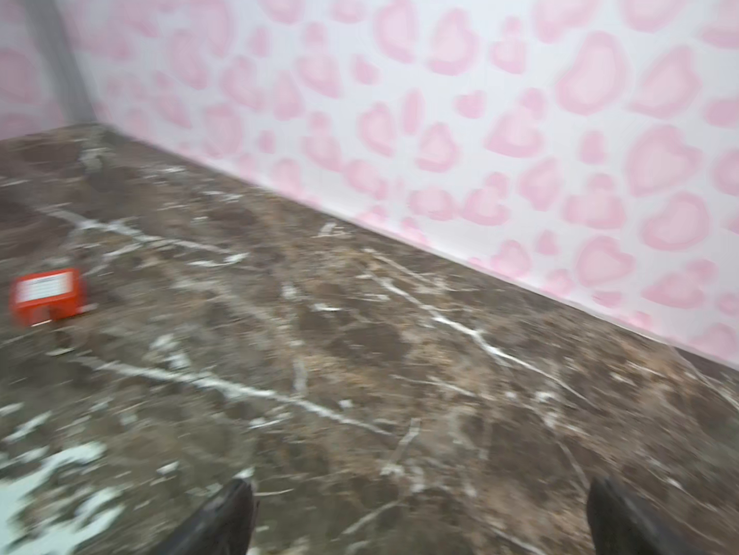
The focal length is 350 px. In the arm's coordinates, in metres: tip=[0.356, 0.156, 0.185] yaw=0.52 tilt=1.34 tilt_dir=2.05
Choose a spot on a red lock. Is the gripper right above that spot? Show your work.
Red lock: pixel (47, 296)
Where the gripper would land: below the picture
Error right in the picture ~ -0.303 m
Error up in the picture ~ 0.199 m
Picture right, in the arm's axes = (cos(yaw), sin(yaw)) = (cos(0.52), sin(0.52)) = (0.868, 0.497)
Picture up, in the arm's axes = (-sin(yaw), cos(yaw)) = (-0.497, 0.868)
Move = error right * picture right + error up * picture up = -0.303 * (0.868, 0.497) + 0.199 * (-0.497, 0.868) = (-0.362, 0.022) m
Target = tip + move = (0.356, 0.156) + (-0.362, 0.022) = (-0.006, 0.178) m
Distance to move = sqrt((-0.362)**2 + 0.022**2) = 0.363 m
Lined up (within 0.02 m)? 0.363 >= 0.02, so no
